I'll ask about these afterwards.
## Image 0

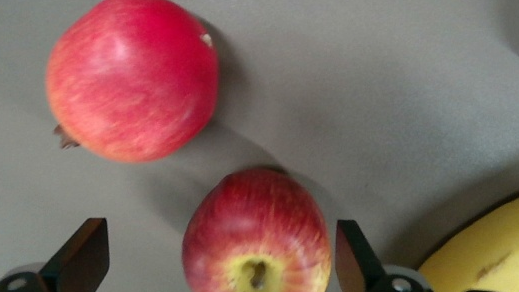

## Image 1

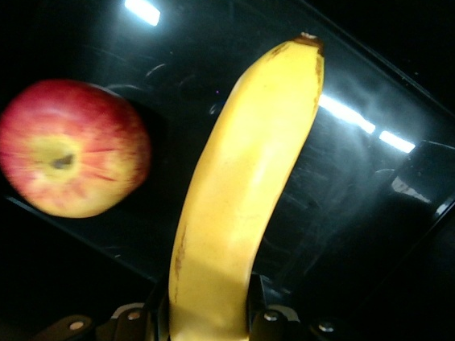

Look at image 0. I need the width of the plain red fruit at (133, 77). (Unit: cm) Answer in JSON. {"result_cm": 7.6}
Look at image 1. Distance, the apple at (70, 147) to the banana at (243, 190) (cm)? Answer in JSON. {"result_cm": 8.7}
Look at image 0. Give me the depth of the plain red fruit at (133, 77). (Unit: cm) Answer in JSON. {"result_cm": 15.1}
